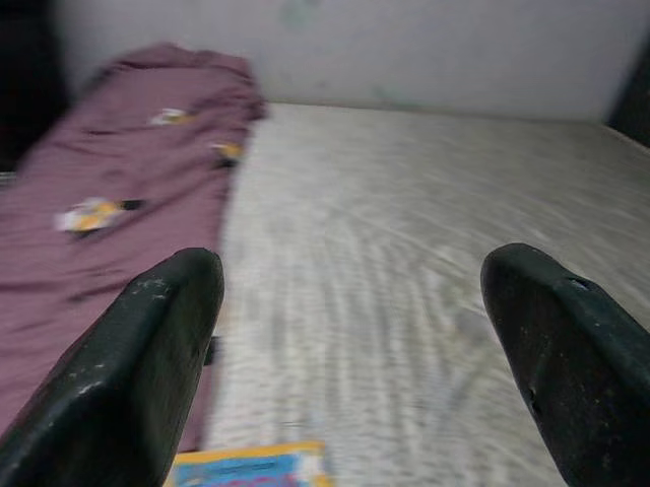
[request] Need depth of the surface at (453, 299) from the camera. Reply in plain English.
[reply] The surface at (453, 299) sits about 627 mm away.
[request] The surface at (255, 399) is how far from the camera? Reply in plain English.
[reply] Roughly 465 mm.
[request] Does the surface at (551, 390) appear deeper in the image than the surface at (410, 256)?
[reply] no
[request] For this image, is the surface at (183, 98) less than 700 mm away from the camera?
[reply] no
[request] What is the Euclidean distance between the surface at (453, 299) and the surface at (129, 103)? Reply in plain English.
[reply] roughly 882 mm
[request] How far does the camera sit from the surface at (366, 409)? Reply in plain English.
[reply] Maybe 466 mm.
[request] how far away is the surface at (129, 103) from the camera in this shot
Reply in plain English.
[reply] It's roughly 1004 mm from the lens.
